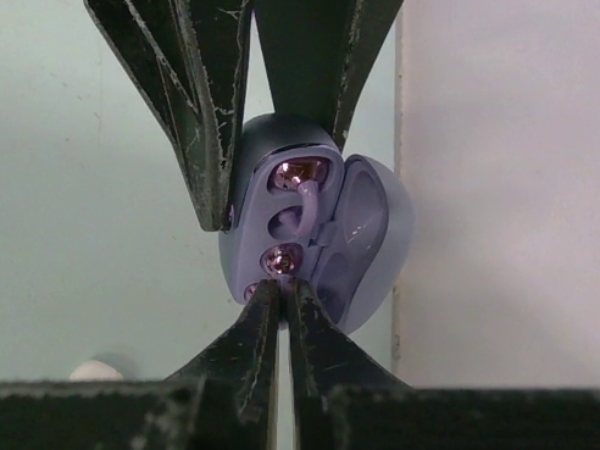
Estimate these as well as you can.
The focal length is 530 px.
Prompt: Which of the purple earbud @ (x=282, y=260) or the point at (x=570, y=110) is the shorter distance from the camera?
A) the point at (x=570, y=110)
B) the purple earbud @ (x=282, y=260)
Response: B) the purple earbud @ (x=282, y=260)

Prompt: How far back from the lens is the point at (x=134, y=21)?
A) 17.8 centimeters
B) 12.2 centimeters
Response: B) 12.2 centimeters

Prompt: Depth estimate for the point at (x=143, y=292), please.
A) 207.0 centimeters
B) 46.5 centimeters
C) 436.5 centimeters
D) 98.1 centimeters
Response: B) 46.5 centimeters

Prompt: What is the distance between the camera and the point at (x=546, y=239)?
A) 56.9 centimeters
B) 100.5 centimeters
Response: A) 56.9 centimeters

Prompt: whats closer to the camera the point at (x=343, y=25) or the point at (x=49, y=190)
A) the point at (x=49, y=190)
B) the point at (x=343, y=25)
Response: B) the point at (x=343, y=25)

